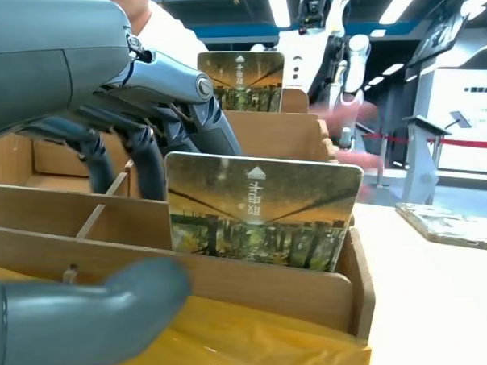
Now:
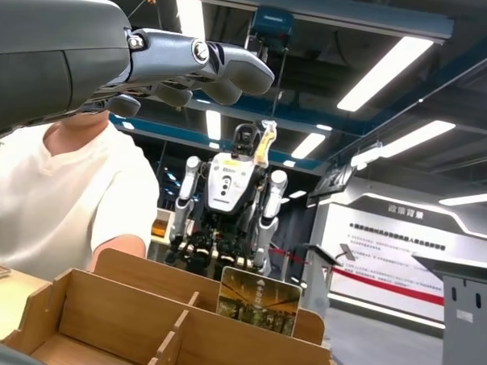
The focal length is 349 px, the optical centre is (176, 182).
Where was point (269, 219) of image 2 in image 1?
[352, 94]
